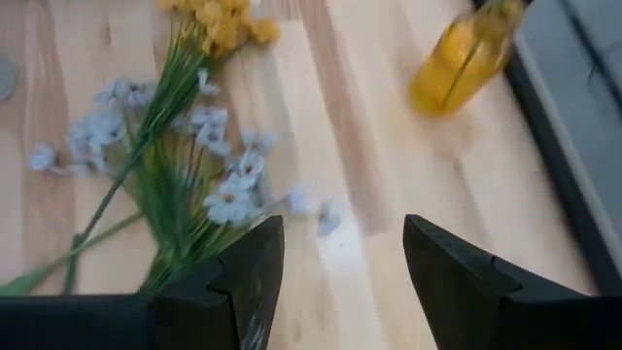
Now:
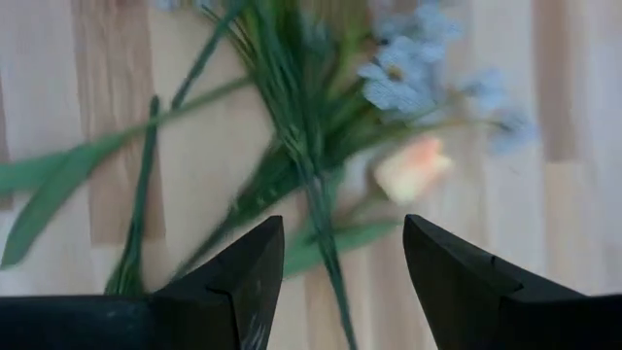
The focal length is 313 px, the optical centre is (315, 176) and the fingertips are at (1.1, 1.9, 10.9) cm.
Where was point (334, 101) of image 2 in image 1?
[197, 220]
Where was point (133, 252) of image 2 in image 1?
out of view
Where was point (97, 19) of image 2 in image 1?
[37, 189]
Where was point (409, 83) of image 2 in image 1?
[239, 202]
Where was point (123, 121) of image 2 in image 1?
[53, 254]
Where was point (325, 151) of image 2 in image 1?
[190, 255]
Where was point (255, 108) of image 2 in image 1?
[146, 232]
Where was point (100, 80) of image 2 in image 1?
[38, 229]
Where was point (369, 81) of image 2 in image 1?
[211, 206]
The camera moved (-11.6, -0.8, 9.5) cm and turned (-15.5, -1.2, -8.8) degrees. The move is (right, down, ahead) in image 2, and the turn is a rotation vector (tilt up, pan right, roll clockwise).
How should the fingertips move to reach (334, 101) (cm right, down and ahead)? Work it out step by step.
Match in image 1: (197, 220)
Lens distortion: small
Without the rotation = (197, 220) rotated by (15.5, 1.2, 8.8) degrees = (205, 117)
Shift in x = 205 − 334 = -129 px
Pixels from centre = 205 − 315 = -110 px
Depth = (focal length × move right − pixels from centre × move ahead) ÷ shift = (313 × (-11.6) − (-110) × 9.5) ÷ (-129) = (-3630.8 − (-1045)) ÷ (-129) = -2585.8 ÷ (-129) = 20.0 cm
Right of the camera = (x − centre x) × depth ÷ focal length = (334 − 315) × 20.0 ÷ 313 = 1.2 cm
Down from the camera = (y − centre y) × depth ÷ focal length = (101 − 176) × 20.0 ÷ 313 = -4.8 cm
From the fingertips = (right, down, depth) − fingertips = (1.2, -4.8, 20.0) − (1.1, 1.9, 10.9) = (0.1, -6.7, 9.1) cm
Would closing now pinch that exact spot? no
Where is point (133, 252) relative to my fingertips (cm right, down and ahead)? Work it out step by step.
Match in image 1: out of view, so can't triangulate
Depth ≈ 19.6 cm
Right of the camera = (x − centre x) × depth ÷ focal length = (133 − 315) × 19.6 ÷ 313 = -11.4 cm
Down from the camera = (y − centre y) × depth ÷ focal length = (252 − 176) × 19.6 ÷ 313 = 4.8 cm
From the fingertips = (right, down, depth) − fingertips = (-11.4, 4.8, 19.6) − (1.1, 1.9, 10.9) = (-12.5, 2.9, 8.7) cm
Would closing now pinch that exact spot? no
